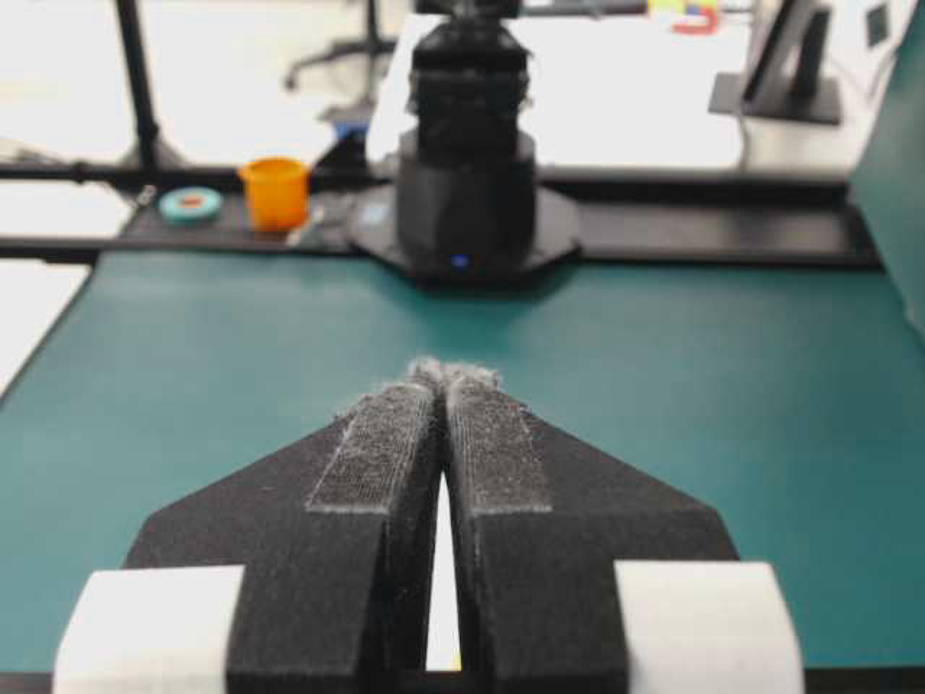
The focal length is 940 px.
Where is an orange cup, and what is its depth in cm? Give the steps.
Position in the image: (278, 180)
Edges: (248, 202), (306, 186)
Apparent size = √((306 - 248)² + (202 - 186)²) = 60 px
True size ≈ 5.6 cm
Distance = focal length × true size / apparent size = 940 × 5.6 / 60 = 87.7 cm
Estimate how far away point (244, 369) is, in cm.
67.4
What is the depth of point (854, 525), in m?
0.551
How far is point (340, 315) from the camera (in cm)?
74.2
